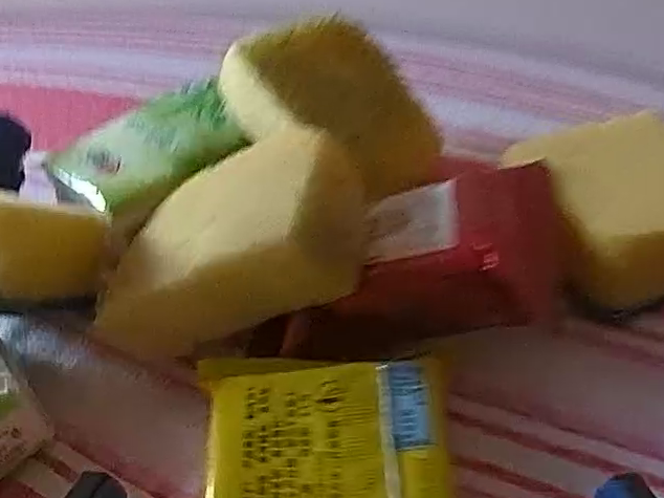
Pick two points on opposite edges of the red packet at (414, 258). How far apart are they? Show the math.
Physical size ≈ 3.9 cm
Edge pixels: (402, 193), (429, 337)
Size in the image = sqrt((429 - 402)^2 + (337 - 193)^2) = 147 px
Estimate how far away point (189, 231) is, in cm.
16.3
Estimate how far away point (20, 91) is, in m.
0.348
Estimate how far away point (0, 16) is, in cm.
46.8
